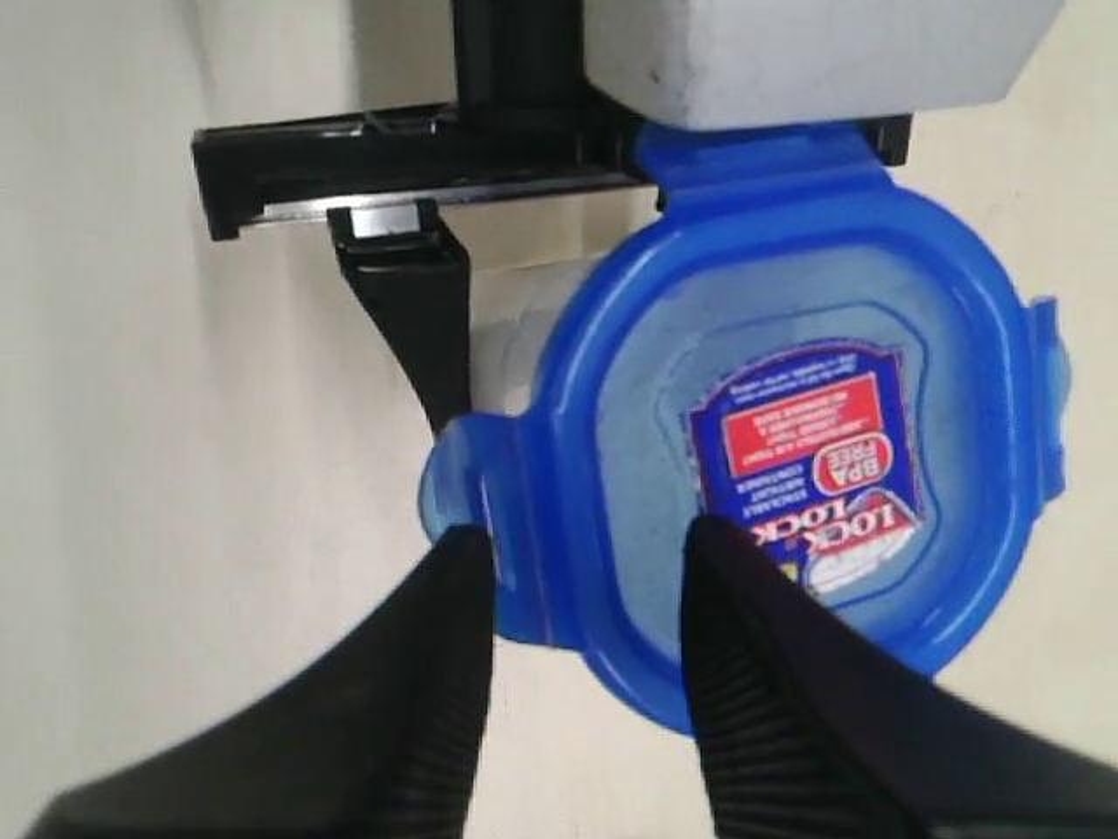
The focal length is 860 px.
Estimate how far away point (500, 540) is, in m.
0.134
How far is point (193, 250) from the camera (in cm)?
25.5
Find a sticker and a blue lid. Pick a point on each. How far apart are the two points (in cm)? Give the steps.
Sticker: pixel (800, 444), depth ≈ 13.2 cm
Blue lid: pixel (806, 359), depth ≈ 13.1 cm
Difference in the image plane ≈ 1.3 cm
Depth difference = 13.2 - 13.1 = 0.1 cm
Distance = √(difference in the image plane² + depth difference²) = √(1.3² + 0.1²) = 1.3 cm
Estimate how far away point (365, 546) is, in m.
0.282
